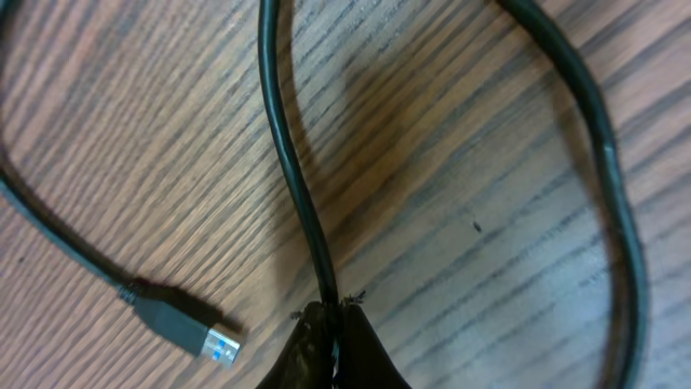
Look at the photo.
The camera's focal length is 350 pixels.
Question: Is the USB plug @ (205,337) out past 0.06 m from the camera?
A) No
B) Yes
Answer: B) Yes

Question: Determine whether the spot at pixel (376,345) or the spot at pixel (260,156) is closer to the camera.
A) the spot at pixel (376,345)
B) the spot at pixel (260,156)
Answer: A) the spot at pixel (376,345)

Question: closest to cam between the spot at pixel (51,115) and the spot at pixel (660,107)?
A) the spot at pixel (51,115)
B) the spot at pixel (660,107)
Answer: B) the spot at pixel (660,107)

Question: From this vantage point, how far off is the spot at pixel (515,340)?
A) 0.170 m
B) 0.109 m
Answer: B) 0.109 m

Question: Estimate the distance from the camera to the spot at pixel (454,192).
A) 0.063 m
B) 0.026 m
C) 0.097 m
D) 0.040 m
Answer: C) 0.097 m

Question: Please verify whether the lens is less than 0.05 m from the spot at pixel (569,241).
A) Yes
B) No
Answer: B) No

